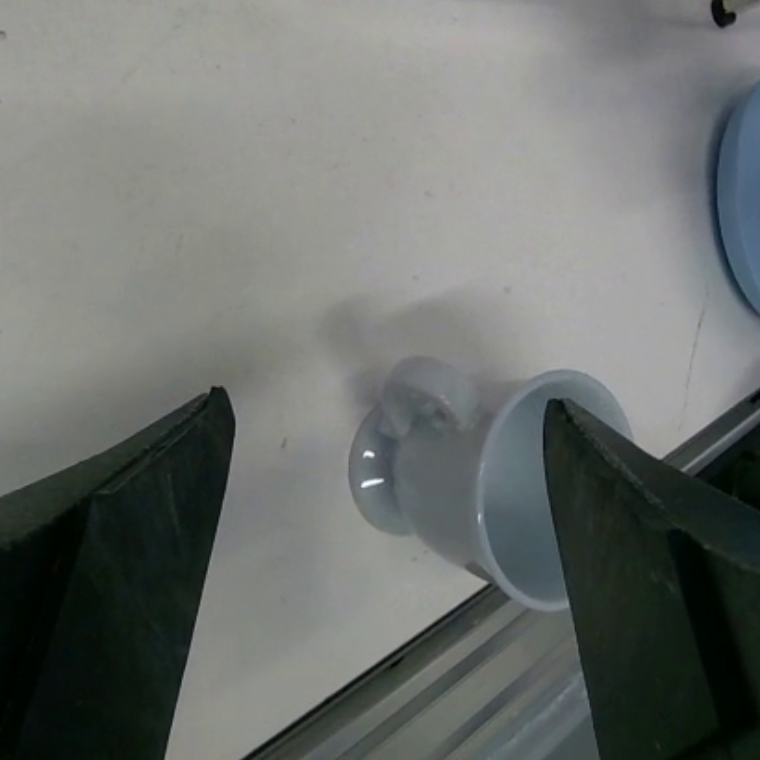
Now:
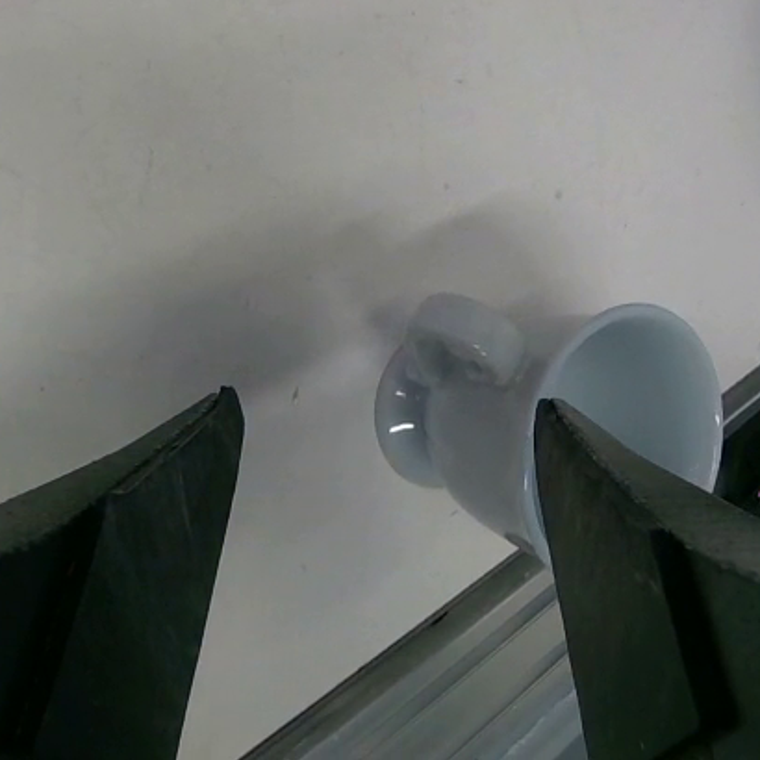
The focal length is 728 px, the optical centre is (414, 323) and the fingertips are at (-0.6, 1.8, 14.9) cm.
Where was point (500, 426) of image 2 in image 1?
[460, 468]
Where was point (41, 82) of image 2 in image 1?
[102, 178]
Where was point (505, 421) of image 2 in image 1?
[463, 465]
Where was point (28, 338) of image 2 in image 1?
[72, 382]
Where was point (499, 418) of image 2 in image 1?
[458, 461]
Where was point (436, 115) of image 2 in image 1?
[408, 219]
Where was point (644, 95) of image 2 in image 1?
[578, 212]
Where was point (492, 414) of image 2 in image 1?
[452, 458]
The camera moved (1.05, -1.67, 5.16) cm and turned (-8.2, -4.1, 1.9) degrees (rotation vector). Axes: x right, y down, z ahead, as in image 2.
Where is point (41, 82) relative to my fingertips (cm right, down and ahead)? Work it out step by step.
Match in image 1: (102, 178)
Lens distortion: small
Corrected for the turn = (102, 178) rotated by (8.2, 4.1, -1.9) degrees = (145, 81)
Disparity in x = 145 - 41 = 104 px
Pixels from centre = 145 - 414 = -269 px
Depth = (focal length · move right - pixels from centre · move ahead) / disparity = (728 · 1.05 - (-269) · 5.16) / 104 = (764.4 - (-1388.04)) / 104 = 2152.44 / 104 = 20.7 cm
Right of the camera = (x - centre x) · depth / focal length = (41 - 414) · 20.7 / 728 = -10.6 cm
Down from the camera = (y - centre y) · depth / focal length = (82 - 323) · 20.7 / 728 = -6.9 cm
From the fingertips = (right, down, depth) - fingertips = (-10.6, -6.9, 20.7) - (-0.6, 1.8, 14.9) = (-10.0, -8.7, 5.8) cm
Between the fingers? no
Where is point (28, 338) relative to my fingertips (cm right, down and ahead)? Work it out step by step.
Match in image 1: (72, 382)
Lens distortion: small
Corrected for the turn = (72, 382) rotated by (8.2, 4.1, -1.9) degrees = (135, 288)
Disparity in x = 135 - 28 = 107 px
Pixels from centre = 135 - 414 = -279 px
Depth = (focal length · move right - pixels from centre · move ahead) / disparity = (728 · 1.05 - (-279) · 5.16) / 107 = (764.4 - (-1439.64)) / 107 = 2204.04 / 107 = 20.6 cm
Right of the camera = (x - centre x) · depth / focal length = (28 - 414) · 20.6 / 728 = -10.9 cm
Down from the camera = (y - centre y) · depth / focal length = (338 - 323) · 20.6 / 728 = 0.4 cm
From the fingertips = (right, down, depth) - fingertips = (-10.9, 0.4, 20.6) - (-0.6, 1.8, 14.9) = (-10.3, -1.4, 5.7) cm
Between the fingers? no
